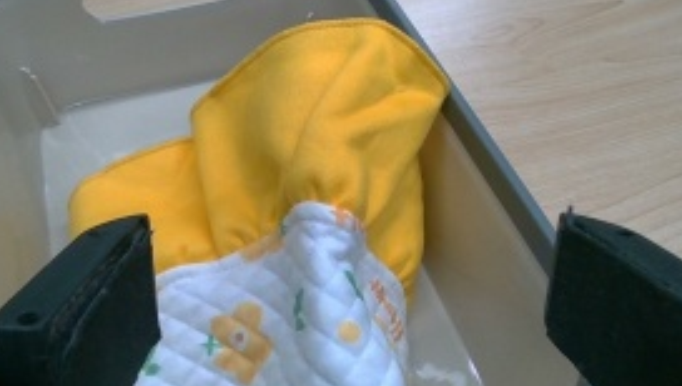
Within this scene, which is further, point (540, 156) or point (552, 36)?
point (552, 36)

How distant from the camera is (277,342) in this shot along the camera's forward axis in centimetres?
19.1

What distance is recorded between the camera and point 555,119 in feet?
1.150

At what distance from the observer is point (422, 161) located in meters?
0.246

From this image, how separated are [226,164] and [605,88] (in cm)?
26.7

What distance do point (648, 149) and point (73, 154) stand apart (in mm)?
336

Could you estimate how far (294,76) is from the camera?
20.3 cm

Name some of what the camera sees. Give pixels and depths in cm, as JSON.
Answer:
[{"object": "cloth", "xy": [317, 292], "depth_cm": 17.1}]

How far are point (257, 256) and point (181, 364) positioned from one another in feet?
0.167

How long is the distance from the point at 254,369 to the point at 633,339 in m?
0.145

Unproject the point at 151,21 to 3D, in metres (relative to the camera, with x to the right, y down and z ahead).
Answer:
(-0.104, -0.094, 0.295)

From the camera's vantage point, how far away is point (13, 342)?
59 millimetres

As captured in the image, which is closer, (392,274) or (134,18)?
(392,274)

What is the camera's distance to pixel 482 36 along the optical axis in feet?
1.287

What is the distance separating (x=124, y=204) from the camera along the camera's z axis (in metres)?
0.240

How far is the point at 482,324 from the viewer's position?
0.232m

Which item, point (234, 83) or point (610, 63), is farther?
point (610, 63)

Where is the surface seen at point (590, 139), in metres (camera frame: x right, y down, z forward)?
(0.149, -0.032, 0.343)
